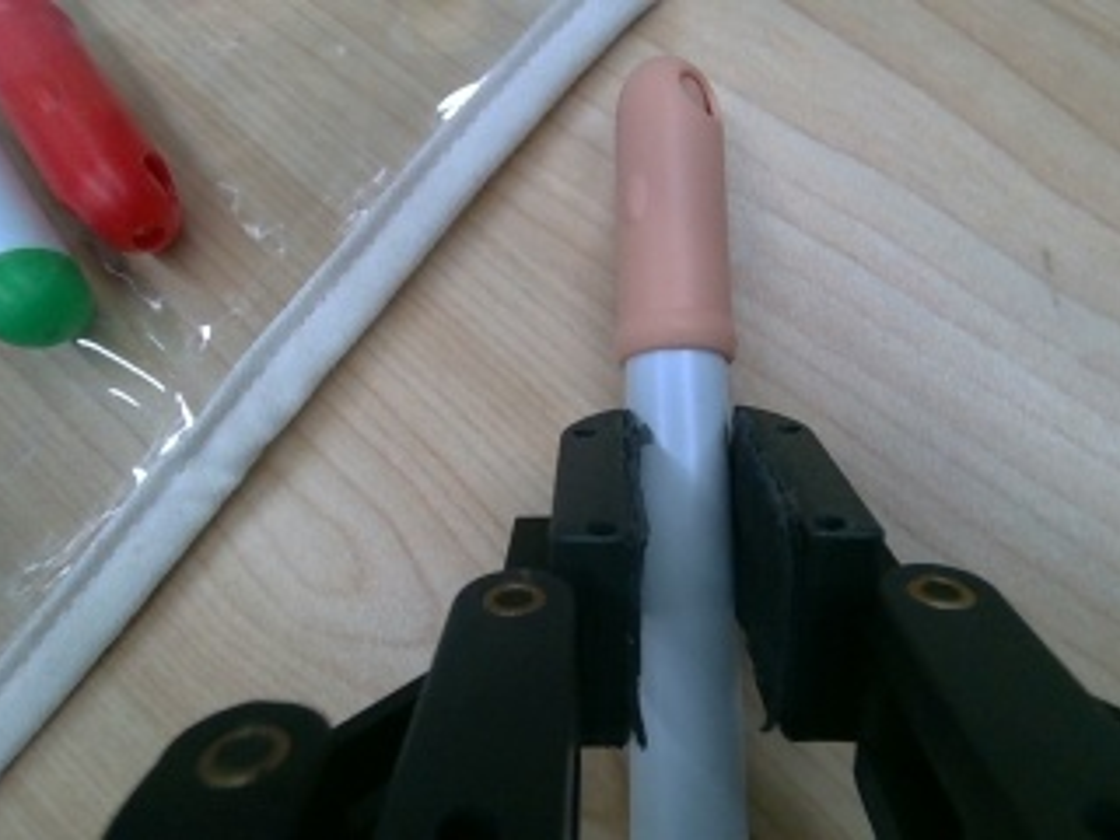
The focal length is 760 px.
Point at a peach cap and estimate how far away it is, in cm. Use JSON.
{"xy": [673, 194], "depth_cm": 9.2}
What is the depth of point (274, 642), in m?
0.112
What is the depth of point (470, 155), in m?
0.119
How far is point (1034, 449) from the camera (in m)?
0.112
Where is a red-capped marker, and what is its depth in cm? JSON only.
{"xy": [64, 120], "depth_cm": 11.4}
